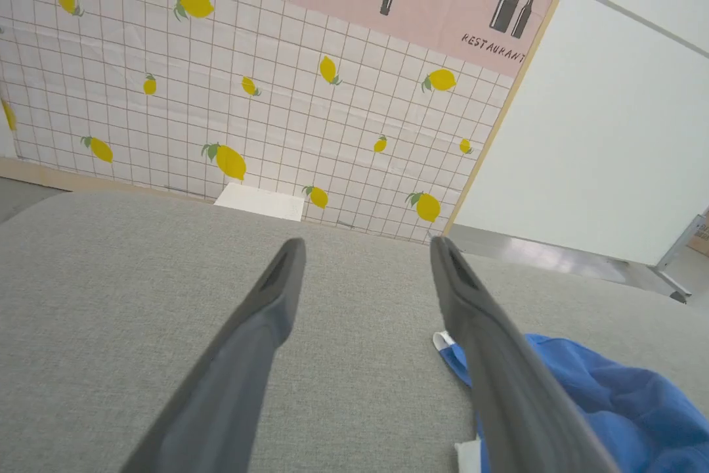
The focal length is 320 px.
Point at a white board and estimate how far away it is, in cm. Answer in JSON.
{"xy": [634, 127], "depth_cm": 107.2}
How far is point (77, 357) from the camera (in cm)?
21.0
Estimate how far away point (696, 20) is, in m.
0.917
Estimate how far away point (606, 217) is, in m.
1.266
